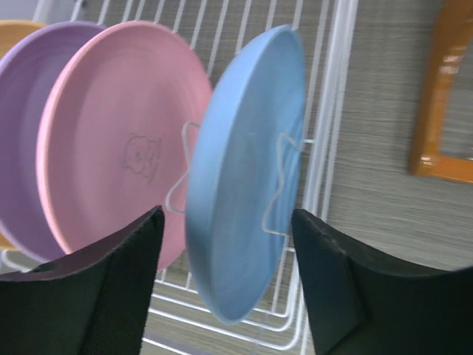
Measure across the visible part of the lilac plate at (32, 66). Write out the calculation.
Physical size: about 14.7 cm
Edge pixels: (16, 245), (56, 24)
Size in the image = sqrt((56 - 16)^2 + (245 - 24)^2) = 225 px
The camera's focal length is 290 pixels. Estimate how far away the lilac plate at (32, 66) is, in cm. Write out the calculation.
Depth = focal length * physical size / size in the image = 290 * 14.7 / 225 = 18.9 cm
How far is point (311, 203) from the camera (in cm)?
30.3
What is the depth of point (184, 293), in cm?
31.7
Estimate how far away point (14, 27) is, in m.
0.22
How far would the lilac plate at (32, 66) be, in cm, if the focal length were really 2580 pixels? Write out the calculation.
Depth = focal length * physical size / size in the image = 2580 * 14.7 / 225 = 168.6 cm
